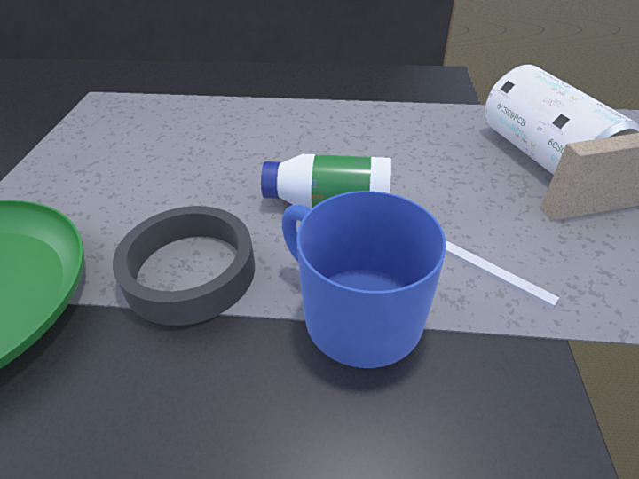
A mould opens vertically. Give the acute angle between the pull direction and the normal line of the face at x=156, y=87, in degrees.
0 deg
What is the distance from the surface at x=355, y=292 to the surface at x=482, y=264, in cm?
14.5cm
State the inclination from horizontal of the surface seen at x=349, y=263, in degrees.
86 deg
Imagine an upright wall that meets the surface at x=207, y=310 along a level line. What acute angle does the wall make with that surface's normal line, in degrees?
90 deg
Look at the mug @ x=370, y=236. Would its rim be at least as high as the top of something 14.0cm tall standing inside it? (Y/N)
N
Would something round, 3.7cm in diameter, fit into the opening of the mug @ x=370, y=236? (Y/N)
Y
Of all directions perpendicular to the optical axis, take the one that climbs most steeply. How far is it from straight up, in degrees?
44 deg
